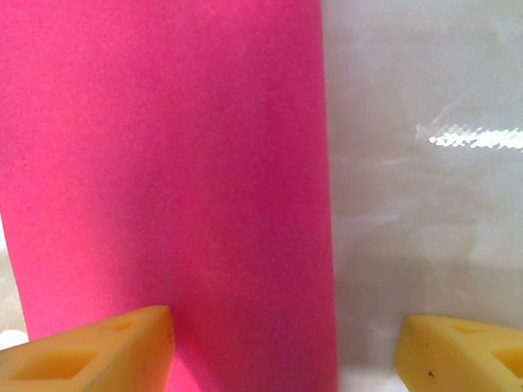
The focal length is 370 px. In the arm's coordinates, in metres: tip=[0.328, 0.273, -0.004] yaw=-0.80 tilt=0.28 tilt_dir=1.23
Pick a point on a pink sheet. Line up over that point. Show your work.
Pink sheet: at (157, 145)
Where the gripper would land: (294, 323)
Offset right in the picture ≈ -0.027 m
Offset up in the picture ≈ 0.046 m
Picture right, in the arm's axes = (cos(yaw), sin(yaw)) = (cos(-0.80), sin(-0.80)) = (0.697, -0.717)
Picture up, in the arm's axes = (-sin(yaw), cos(yaw)) = (0.717, 0.697)
Move = offset right × picture right + offset up × picture up = -0.027 × (0.697, -0.717) + 0.046 × (0.717, 0.697) = (0.014, 0.051) m
New position = tip + move = (0.328, 0.273) + (0.014, 0.051) = (0.342, 0.324) m
Distance to move = √(0.014² + 0.051²) = 0.053 m
Already lined up (within 0.02 m)? 0.053 ≥ 0.02, so no
